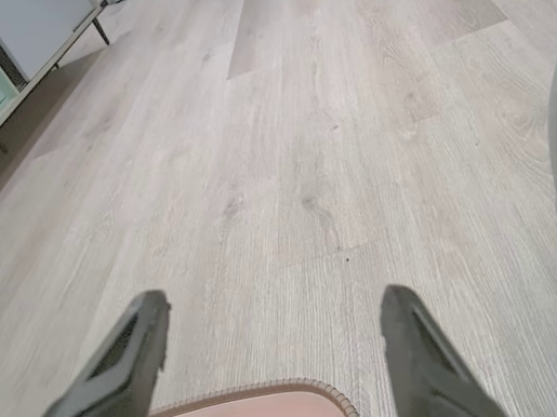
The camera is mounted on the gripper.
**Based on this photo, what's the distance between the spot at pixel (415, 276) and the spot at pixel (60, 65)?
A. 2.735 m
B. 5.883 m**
A. 2.735 m

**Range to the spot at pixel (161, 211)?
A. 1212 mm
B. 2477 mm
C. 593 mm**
A. 1212 mm

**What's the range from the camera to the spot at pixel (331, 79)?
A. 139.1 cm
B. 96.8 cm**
A. 139.1 cm

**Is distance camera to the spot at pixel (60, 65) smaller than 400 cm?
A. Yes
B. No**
A. Yes

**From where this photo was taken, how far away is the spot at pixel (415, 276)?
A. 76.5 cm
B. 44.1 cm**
A. 76.5 cm

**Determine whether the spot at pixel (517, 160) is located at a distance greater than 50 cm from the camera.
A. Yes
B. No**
A. Yes

